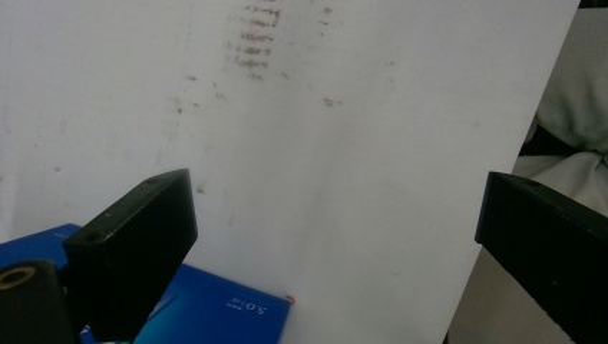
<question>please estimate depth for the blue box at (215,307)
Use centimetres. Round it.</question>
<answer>Approximately 26 cm.</answer>
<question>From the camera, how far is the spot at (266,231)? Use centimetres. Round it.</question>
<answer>Approximately 29 cm.</answer>
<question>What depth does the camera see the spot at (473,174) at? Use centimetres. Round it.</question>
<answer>Approximately 26 cm.</answer>
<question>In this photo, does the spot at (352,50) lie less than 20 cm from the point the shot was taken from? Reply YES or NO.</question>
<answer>NO.</answer>
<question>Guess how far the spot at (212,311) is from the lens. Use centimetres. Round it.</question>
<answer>Approximately 26 cm.</answer>
